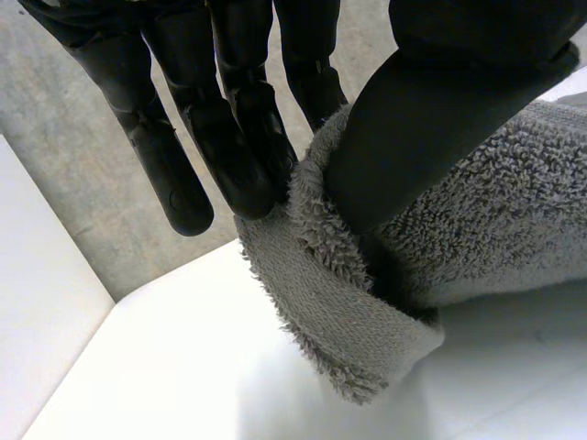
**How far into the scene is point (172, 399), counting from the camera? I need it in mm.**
282mm.

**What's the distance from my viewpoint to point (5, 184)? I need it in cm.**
51.9cm.

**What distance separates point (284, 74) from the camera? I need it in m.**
0.633m.

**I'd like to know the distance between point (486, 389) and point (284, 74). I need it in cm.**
58.5cm.

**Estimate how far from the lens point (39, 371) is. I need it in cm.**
41.7cm.

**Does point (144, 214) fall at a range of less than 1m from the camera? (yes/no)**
Yes.

